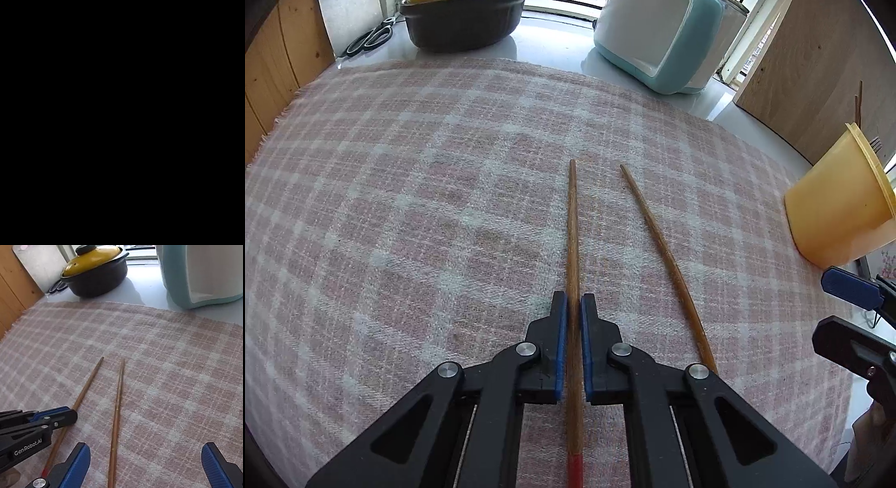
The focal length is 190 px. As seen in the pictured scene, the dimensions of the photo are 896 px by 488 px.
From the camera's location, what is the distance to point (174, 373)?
8.81 inches

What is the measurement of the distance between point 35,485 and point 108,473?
0.128m

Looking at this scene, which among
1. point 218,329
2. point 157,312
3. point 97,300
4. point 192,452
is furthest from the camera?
point 97,300

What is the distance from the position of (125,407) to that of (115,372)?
56 mm

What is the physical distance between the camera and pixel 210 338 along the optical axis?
9.38 inches

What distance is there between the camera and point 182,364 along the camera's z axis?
227 mm

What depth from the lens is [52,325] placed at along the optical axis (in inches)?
16.15

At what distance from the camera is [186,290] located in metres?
0.233

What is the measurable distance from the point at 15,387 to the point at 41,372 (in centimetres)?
7.1

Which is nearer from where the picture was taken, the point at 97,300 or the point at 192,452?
the point at 192,452

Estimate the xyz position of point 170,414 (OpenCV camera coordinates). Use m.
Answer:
(0.052, 0.052, 0.194)

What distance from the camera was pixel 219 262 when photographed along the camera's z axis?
8.46 inches

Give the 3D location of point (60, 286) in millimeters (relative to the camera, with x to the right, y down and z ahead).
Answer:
(-208, -270, 564)

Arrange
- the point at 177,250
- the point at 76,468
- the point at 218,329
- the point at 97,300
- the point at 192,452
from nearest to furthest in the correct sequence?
the point at 76,468
the point at 192,452
the point at 177,250
the point at 218,329
the point at 97,300

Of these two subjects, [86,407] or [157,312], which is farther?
[157,312]

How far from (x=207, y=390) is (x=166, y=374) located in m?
0.055

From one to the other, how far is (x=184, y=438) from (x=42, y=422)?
147 mm

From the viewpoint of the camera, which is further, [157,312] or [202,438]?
[157,312]

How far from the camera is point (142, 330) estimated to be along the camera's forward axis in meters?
0.290

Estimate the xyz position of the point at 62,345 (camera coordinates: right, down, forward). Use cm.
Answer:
(-11.1, -4.1, 34.3)

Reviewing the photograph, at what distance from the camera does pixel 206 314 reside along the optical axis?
0.273 m

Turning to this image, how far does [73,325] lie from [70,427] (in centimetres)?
21.8

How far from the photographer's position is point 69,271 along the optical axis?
1.249 feet
